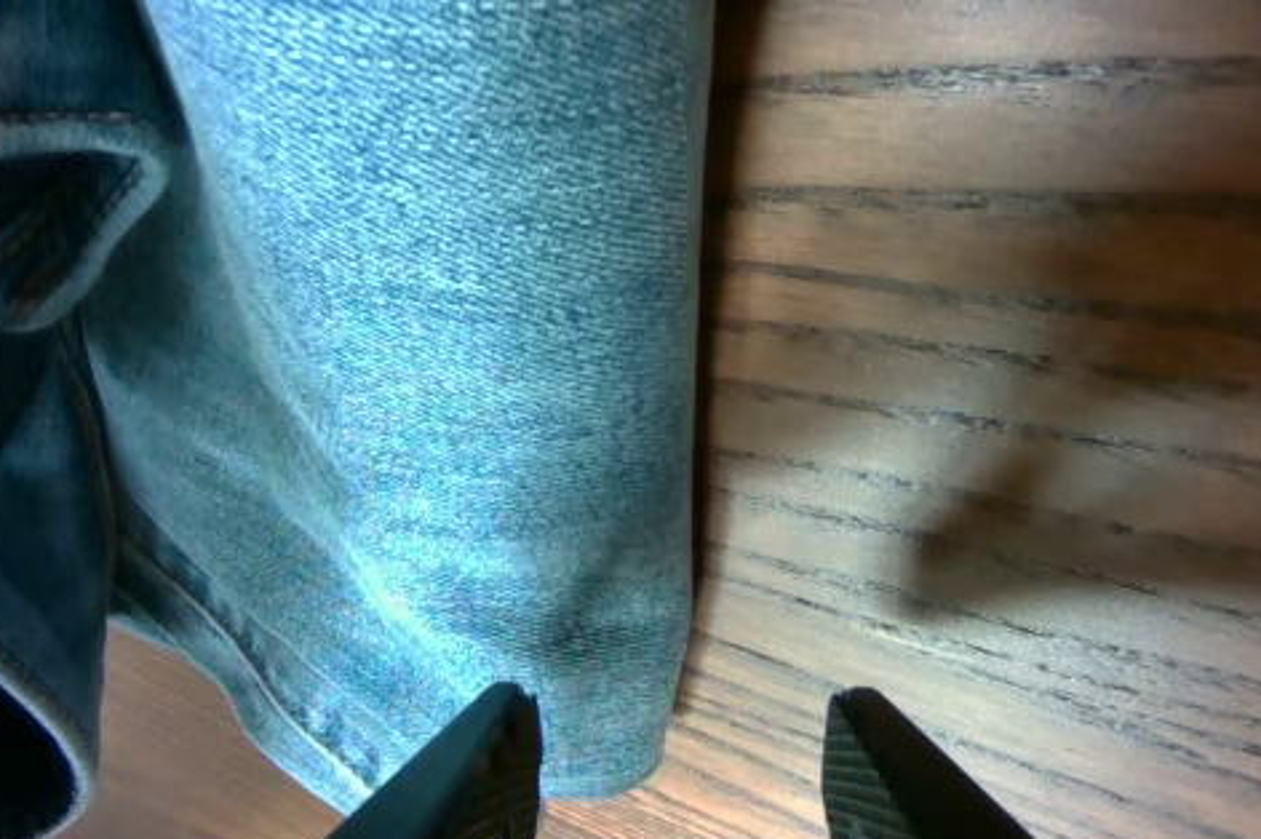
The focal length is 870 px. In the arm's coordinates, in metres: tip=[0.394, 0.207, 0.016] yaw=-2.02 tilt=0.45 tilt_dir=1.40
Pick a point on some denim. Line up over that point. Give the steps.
Denim: pixel (340, 220)
Spot straight below the gripper: (755, 594)
Gap right in the picture ≈ -0.032 m
Gap up in the picture ≈ 0.053 m
Picture right, in the arm's axes = (cos(yaw), sin(yaw)) = (cos(-2.02), sin(-2.02)) = (-0.434, -0.901)
Picture up, in the arm's axes = (-sin(yaw), cos(yaw)) = (0.901, -0.434)
Move = gap right × picture right + gap up × picture up = -0.032 × (-0.434, -0.901) + 0.053 × (0.901, -0.434) = (0.062, 0.006) m
Goal = tip + move = (0.394, 0.207) + (0.062, 0.006) = (0.456, 0.213) m
Length of the move = √(0.062² + 0.006²) = 0.062 m
Already lined up (within 0.02 m)? 0.062 ≥ 0.02, so no
